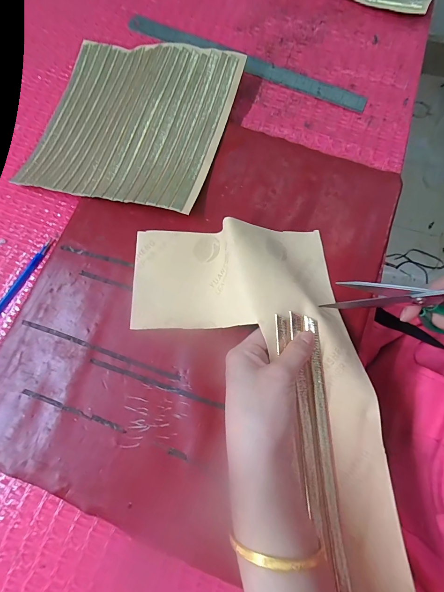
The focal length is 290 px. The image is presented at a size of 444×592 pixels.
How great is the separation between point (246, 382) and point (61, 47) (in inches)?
18.62

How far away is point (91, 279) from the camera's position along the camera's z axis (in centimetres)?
27.5

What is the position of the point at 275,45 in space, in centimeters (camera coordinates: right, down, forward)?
(6.9, -32.8, 37.0)

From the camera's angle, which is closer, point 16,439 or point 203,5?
point 16,439

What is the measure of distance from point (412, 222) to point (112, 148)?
4.091ft

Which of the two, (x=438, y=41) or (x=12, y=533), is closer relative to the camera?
(x=12, y=533)

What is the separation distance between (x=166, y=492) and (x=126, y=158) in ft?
1.048

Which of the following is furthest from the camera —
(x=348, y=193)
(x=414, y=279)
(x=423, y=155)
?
(x=423, y=155)

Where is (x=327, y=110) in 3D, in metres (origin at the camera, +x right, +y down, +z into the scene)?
(0.127, -0.224, 0.343)

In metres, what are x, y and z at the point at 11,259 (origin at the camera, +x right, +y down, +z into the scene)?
(-0.223, -0.039, 0.300)

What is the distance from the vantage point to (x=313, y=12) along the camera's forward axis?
14.77 inches

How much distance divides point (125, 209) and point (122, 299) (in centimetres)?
9.4

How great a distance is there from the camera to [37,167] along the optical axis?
311mm

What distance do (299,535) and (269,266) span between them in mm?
182

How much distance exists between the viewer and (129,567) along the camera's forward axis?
238mm

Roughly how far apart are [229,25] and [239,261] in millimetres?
352

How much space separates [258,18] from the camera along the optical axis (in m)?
0.371

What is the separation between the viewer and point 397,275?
110.1cm

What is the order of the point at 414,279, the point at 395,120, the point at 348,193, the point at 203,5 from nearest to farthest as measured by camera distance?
1. the point at 348,193
2. the point at 395,120
3. the point at 203,5
4. the point at 414,279

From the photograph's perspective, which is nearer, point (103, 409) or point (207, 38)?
point (103, 409)

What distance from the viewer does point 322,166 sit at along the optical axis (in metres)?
0.310

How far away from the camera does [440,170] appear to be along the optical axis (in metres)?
1.193

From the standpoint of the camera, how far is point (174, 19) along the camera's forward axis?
14.94 inches
